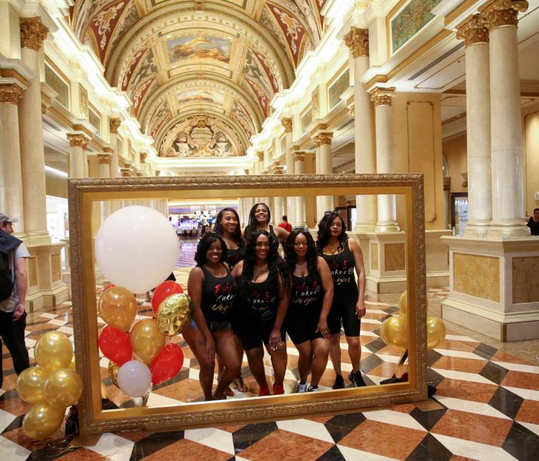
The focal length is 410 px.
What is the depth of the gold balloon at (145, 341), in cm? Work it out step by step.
Endpoints: (148, 317), (148, 365)
Physical span ≈ 33.9 cm
Span in the image = 365 - 317 = 48 px
Distance = focal length * physical span / span in the image = 410 * 33.9 / 48 = 289.6 cm
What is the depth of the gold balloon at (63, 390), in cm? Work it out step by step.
Endpoints: (43, 387), (82, 387)
Physical span ≈ 26.3 cm
Span in the image = 82 - 43 = 39 px
Distance = focal length * physical span / span in the image = 410 * 26.3 / 39 = 276.5 cm
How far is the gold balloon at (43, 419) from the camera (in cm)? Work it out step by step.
Endpoints: (22, 420), (63, 420)
Physical span ≈ 27.5 cm
Span in the image = 63 - 22 = 41 px
Distance = focal length * physical span / span in the image = 410 * 27.5 / 41 = 275.0 cm
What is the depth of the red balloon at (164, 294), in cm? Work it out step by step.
Endpoints: (152, 310), (182, 288)
Physical span ≈ 29.5 cm
Span in the image = sqrt((182 - 152)^2 + (310 - 288)^2) = 37 px
Distance = focal length * physical span / span in the image = 410 * 29.5 / 37 = 326.9 cm
